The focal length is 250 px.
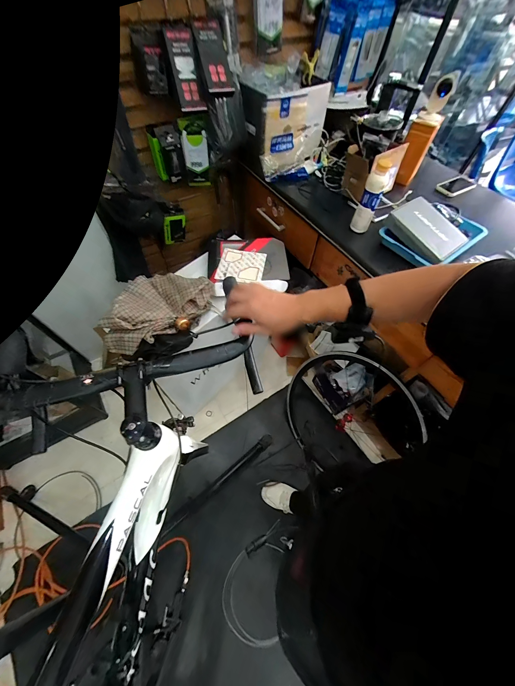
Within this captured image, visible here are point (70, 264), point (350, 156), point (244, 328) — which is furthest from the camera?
point (70, 264)

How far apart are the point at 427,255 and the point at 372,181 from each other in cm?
28.0

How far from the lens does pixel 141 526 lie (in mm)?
504

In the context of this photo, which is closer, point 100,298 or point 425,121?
point 425,121

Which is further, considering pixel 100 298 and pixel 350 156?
pixel 100 298

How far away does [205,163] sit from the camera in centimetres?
110.6

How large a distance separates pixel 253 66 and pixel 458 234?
990mm

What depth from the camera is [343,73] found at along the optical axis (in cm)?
120.8

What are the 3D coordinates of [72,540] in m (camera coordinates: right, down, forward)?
(-0.774, 0.826, 1.052)

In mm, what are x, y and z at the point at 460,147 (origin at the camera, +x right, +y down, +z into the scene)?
(1607, -1551, 1994)

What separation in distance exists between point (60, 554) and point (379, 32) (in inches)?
102.70

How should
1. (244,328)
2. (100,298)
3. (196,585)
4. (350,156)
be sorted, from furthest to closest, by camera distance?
(100,298) > (196,585) > (350,156) > (244,328)

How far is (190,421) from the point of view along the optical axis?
0.65 meters

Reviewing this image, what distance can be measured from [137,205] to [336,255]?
2.522 ft

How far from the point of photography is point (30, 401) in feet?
1.27

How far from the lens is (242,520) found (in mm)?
1232

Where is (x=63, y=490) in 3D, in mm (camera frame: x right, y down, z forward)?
(-954, 725, 1236)

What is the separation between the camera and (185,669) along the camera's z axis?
3.119 ft

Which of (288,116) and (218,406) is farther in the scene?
(218,406)

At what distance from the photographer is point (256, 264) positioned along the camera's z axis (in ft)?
3.24

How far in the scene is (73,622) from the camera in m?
0.35

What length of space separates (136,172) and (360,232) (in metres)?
0.94

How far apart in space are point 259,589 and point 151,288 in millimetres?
1314
